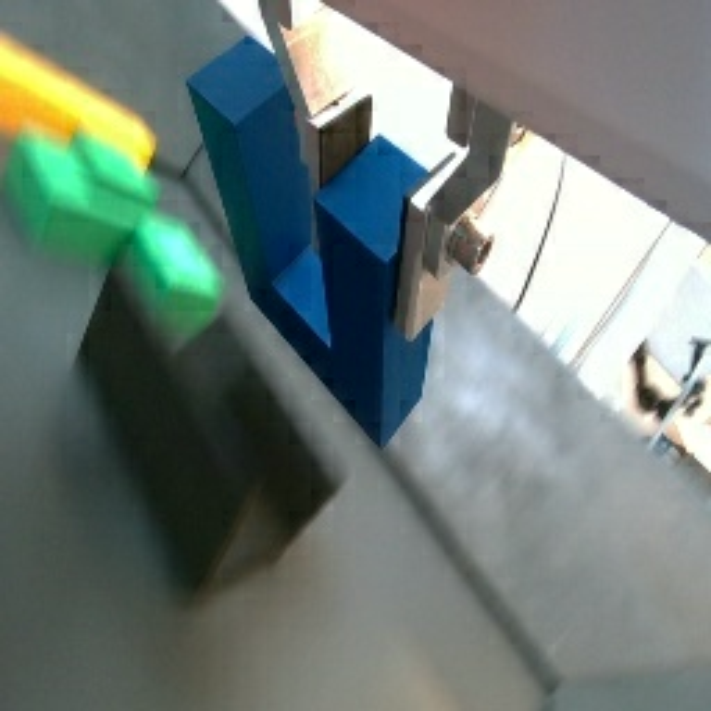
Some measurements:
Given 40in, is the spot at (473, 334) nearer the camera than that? yes
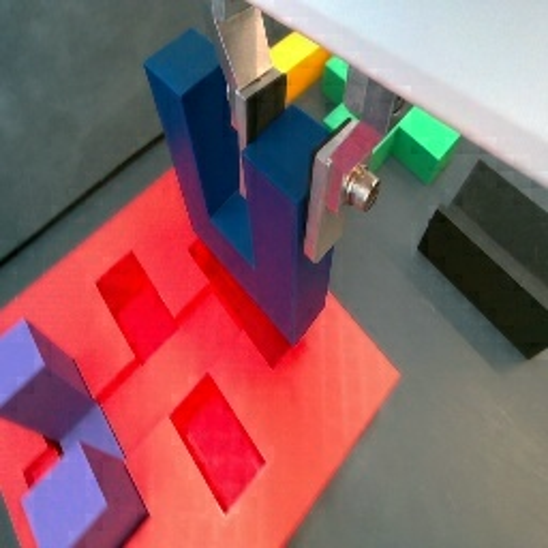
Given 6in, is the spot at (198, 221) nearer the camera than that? no
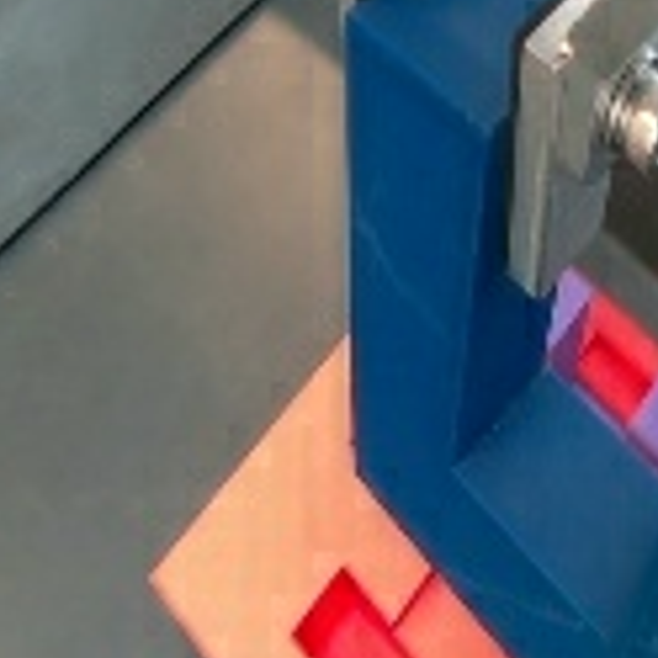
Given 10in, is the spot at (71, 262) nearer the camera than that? no
